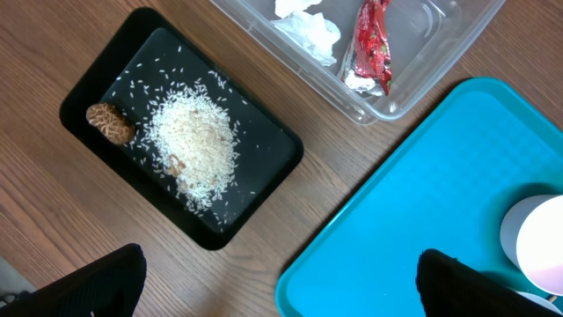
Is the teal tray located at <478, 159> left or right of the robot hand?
right

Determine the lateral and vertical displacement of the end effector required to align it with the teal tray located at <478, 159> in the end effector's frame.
25.6 cm right, 9.1 cm down

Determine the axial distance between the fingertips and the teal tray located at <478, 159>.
26.4 cm

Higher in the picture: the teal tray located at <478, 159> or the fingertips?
the teal tray located at <478, 159>

